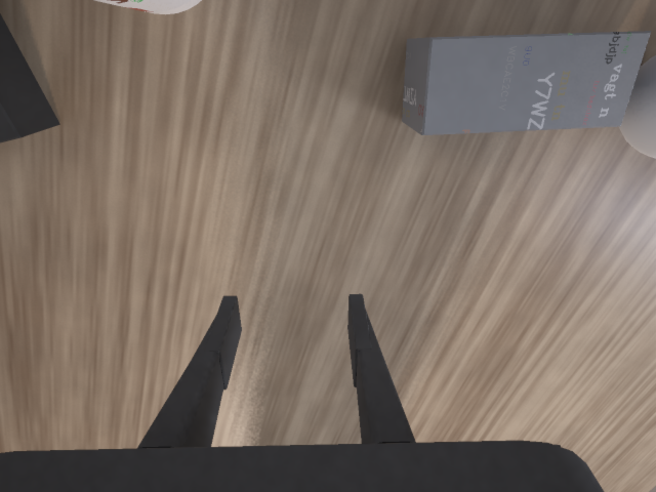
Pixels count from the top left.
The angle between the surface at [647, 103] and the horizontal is 77 degrees.
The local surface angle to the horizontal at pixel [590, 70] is 0 degrees.
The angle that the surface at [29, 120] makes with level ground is 90 degrees.
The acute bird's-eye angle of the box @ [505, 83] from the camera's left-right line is 2 degrees.
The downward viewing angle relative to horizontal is 62 degrees.
